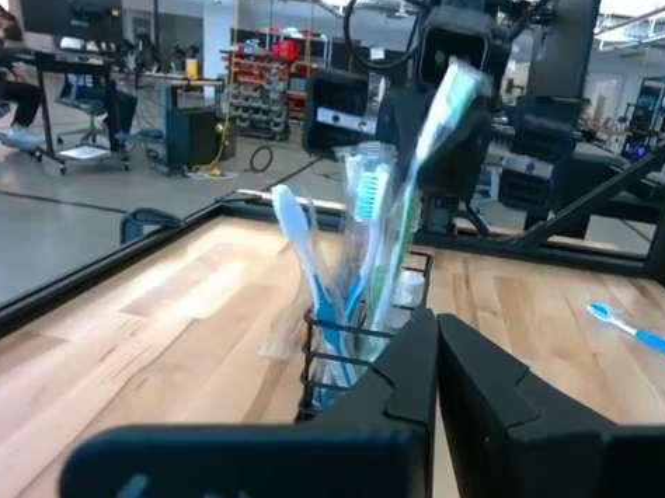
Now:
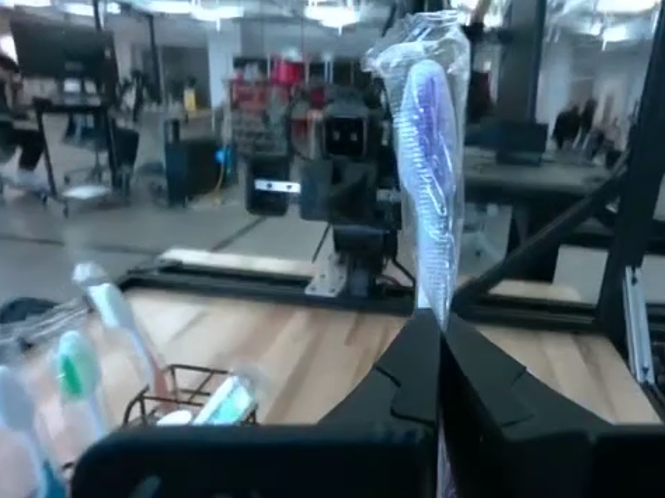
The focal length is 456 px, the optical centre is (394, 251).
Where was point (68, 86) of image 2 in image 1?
[66, 44]
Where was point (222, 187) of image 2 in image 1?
[221, 159]
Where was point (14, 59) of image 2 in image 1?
[9, 8]
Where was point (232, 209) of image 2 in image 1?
[232, 180]
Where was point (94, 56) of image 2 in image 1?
[101, 15]
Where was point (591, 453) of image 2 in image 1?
on the gripper
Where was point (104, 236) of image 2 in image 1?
[103, 198]
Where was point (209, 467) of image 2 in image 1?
on the gripper
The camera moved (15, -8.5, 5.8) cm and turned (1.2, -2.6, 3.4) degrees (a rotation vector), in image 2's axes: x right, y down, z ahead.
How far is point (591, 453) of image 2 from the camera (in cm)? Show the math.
Match in image 1: it moves with the camera, so can't triangulate
Depth by eye: about 3.8 cm
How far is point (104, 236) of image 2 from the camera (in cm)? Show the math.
Match in image 1: (103, 198)
Lens distortion: small
Without the rotation = (103, 198) rotated by (-1.2, 2.6, -3.4) degrees = (130, 225)
Disparity in x = 130 - 104 = 26 px
Pixels from centre = 130 - 394 = -264 px
Depth = (focal length * move right - pixels from centre * move ahead) / disparity = (456 * 15 - (-264) * 5.8) / 26 = (6840 - (-1531.2)) / 26 = 8371.2 / 26 = 322.0 cm
